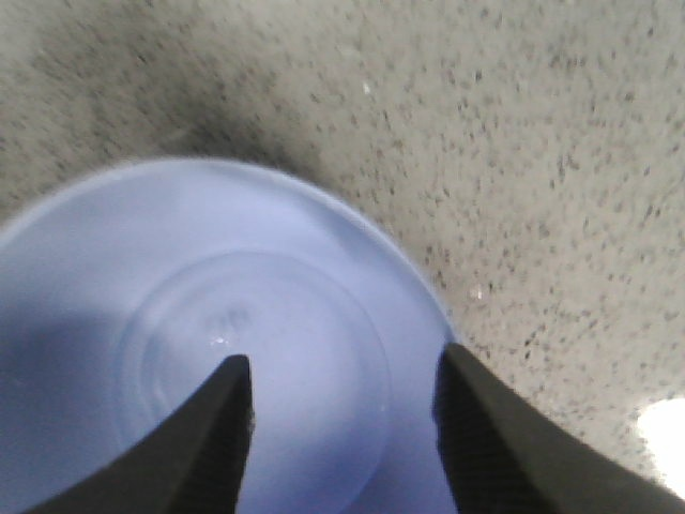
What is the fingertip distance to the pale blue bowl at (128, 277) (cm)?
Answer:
10.8cm.
